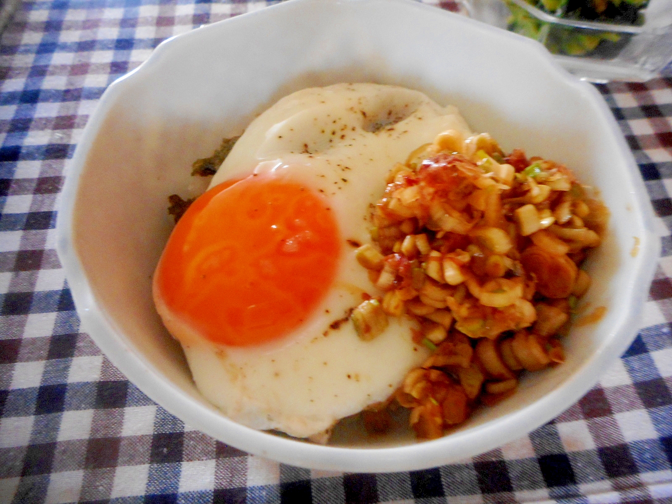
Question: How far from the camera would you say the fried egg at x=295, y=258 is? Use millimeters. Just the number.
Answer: 136

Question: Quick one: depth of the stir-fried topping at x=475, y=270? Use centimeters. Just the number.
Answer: 12.7

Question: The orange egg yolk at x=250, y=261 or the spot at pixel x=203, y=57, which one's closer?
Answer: orange egg yolk at x=250, y=261

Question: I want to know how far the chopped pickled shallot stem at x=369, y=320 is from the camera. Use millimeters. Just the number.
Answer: 131

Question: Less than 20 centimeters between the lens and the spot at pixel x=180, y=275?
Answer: Yes.

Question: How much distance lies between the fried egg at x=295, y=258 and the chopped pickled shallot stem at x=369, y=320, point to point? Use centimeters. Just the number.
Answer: 2.2

